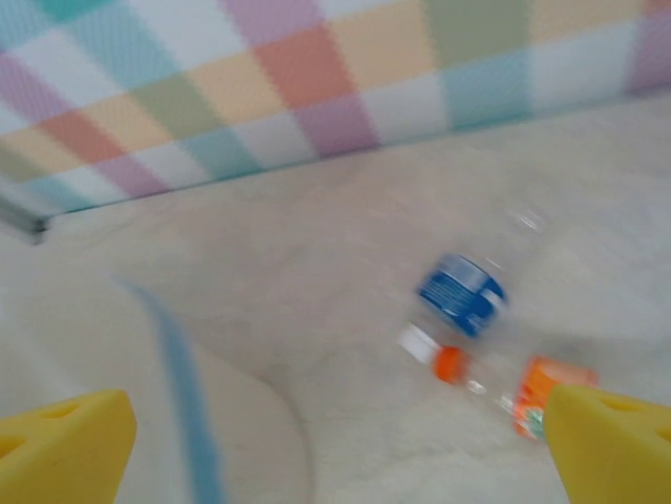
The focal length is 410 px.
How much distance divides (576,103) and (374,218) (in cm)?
24.8

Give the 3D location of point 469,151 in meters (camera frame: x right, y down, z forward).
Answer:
(0.155, -0.114, 0.459)

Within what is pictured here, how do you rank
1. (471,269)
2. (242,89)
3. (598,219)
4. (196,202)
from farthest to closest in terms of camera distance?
(196,202) → (242,89) → (598,219) → (471,269)

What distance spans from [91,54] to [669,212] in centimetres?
58.8

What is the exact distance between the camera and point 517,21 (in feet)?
1.215

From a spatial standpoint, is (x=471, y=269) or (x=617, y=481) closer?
(x=617, y=481)

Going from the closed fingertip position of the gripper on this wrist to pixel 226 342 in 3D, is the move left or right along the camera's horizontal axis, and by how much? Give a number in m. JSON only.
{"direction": "left", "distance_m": 0.120}

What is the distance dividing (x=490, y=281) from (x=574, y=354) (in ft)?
0.298

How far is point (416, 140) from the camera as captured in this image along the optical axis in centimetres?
50.3

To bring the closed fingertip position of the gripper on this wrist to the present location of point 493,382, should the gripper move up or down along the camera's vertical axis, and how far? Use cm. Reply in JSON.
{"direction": "down", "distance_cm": 7.4}

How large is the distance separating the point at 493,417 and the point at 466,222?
18.8cm

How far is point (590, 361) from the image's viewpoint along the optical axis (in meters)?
0.326

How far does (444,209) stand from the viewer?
0.439m

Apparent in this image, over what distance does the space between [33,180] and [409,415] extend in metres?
0.698

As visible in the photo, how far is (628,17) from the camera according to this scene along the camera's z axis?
1.176ft

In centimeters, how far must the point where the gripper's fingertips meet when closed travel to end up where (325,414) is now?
32.0

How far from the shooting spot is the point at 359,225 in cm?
47.2

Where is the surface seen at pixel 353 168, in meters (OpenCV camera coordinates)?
(0.029, -0.106, 0.515)

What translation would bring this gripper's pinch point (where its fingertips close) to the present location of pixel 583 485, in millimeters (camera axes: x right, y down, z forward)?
(48, 10, -13)

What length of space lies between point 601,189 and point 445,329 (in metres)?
0.197

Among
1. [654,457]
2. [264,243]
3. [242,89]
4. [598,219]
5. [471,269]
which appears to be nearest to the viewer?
[654,457]

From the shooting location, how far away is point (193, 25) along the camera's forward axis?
1.323ft

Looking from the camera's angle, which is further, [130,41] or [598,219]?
[130,41]

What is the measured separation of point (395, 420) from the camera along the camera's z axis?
0.364 m

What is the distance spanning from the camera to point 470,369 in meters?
0.358

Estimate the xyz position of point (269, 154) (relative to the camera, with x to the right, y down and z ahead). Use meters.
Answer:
(-0.083, -0.135, 0.565)

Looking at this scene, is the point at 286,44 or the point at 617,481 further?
the point at 286,44
